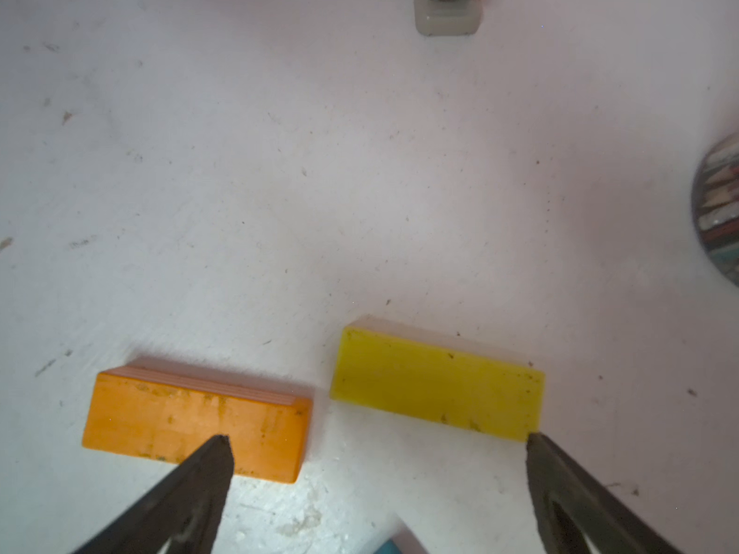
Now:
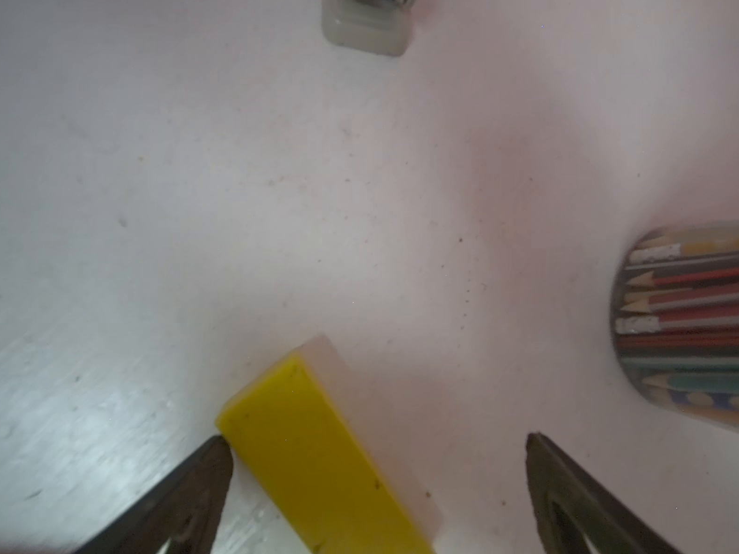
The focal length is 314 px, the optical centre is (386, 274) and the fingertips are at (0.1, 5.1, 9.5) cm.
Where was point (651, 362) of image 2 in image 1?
out of view
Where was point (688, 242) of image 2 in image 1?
out of view
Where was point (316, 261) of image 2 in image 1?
[426, 187]
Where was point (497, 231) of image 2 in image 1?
[570, 152]
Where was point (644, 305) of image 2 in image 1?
[725, 195]
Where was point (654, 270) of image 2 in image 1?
[731, 163]
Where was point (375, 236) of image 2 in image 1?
[468, 166]
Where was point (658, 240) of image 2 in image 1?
[734, 138]
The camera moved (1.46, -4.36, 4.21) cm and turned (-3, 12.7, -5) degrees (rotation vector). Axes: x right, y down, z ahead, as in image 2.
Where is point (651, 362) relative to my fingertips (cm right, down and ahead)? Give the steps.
Same point in image 1: out of view, so can't triangulate
Depth ≈ 13.6 cm
Right of the camera ≈ 11.5 cm
Down from the camera ≈ 3.6 cm
From the fingertips = (right, down, depth) − fingertips = (11.5, 3.6, 13.6) − (0.1, 5.1, 9.5) = (11.4, -1.5, 4.1) cm
Is that point where the fingertips would close? no
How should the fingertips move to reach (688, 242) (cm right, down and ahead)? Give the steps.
Same point in image 1: out of view, so can't triangulate
Depth ≈ 13.2 cm
Right of the camera ≈ 12.8 cm
Down from the camera ≈ -1.2 cm
From the fingertips = (right, down, depth) − fingertips = (12.8, -1.2, 13.2) − (0.1, 5.1, 9.5) = (12.7, -6.3, 3.7) cm
Is that point where the fingertips would close? no
